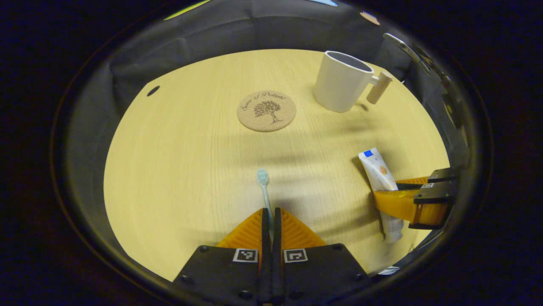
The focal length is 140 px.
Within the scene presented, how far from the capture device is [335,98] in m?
0.18

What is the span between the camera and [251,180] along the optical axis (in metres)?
0.16

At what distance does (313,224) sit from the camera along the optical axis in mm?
137

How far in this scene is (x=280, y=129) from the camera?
0.19 metres

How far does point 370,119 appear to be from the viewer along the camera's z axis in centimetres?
20.0

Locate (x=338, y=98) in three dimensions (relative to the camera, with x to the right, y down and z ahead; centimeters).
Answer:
(10.6, -10.0, 17.6)

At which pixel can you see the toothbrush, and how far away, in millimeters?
(264, 187), 156 millimeters

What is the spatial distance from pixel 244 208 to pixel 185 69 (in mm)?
534

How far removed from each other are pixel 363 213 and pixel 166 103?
18.44 inches

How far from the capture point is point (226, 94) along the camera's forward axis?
0.744 ft

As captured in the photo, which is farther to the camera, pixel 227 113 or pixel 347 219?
pixel 227 113

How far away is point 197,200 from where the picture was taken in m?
0.15

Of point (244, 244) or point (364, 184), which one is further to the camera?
point (364, 184)

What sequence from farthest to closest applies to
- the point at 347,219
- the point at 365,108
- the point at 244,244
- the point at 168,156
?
the point at 365,108, the point at 168,156, the point at 347,219, the point at 244,244

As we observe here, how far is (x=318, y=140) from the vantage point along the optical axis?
182mm

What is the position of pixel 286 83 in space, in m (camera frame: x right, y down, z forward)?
(0.031, -0.161, 0.236)

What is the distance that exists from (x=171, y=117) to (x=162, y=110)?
6.2cm

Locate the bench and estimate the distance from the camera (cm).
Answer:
(178, 162), 17.2 cm

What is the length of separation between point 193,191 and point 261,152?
0.11 meters
